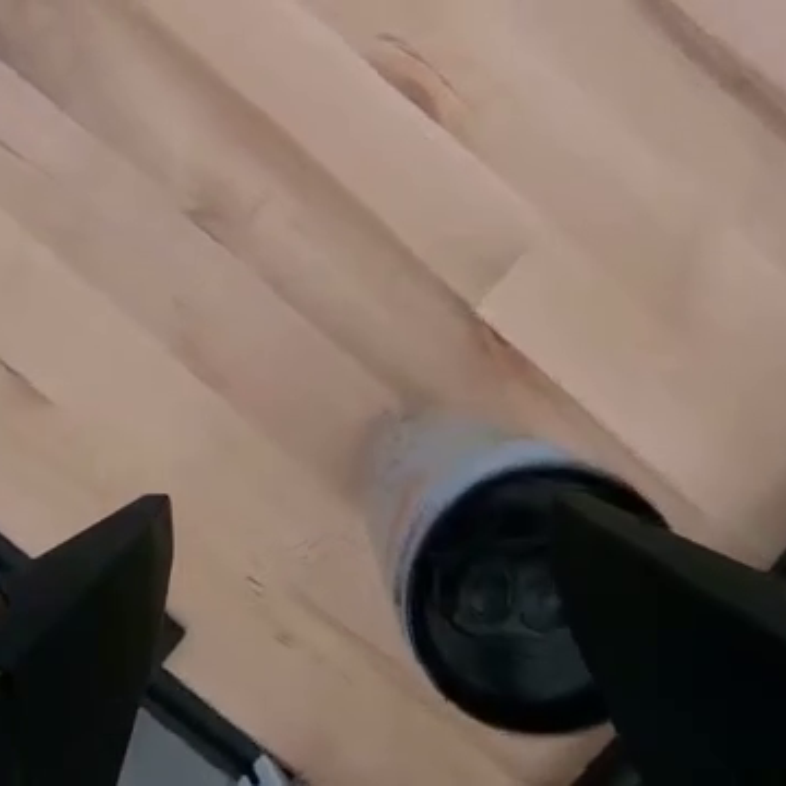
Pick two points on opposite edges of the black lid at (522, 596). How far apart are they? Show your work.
Real size ≈ 5.1 cm
Edges: (485, 721), (562, 468)
Size in the image = sqrt((562 - 485)^2 + (721 - 468)^2) = 264 px
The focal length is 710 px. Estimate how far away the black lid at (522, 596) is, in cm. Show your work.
Depth = focal length * real size / size in the image = 710 * 5.1 / 264 = 13.7 cm
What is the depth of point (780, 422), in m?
0.285
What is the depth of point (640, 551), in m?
0.083
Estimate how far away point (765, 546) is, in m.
0.288
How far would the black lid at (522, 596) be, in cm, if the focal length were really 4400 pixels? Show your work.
Depth = focal length * real size / size in the image = 4400 * 5.1 / 264 = 85.0 cm
